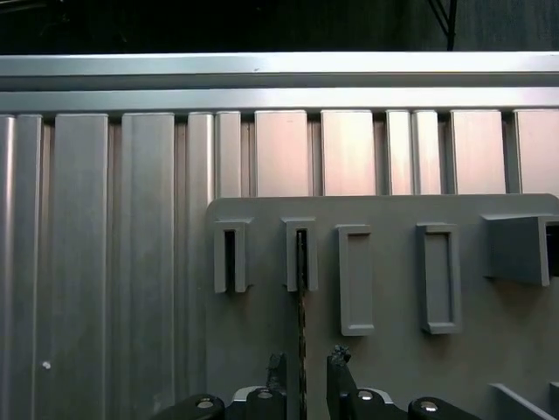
farthest of pixel 69,67 and pixel 62,48: pixel 62,48
camera range to pixel 120,147: 0.208 m
pixel 186,171 distance from lens: 0.206 m
point-to-point distance pixel 415,38–pixel 120,147: 1.133 m
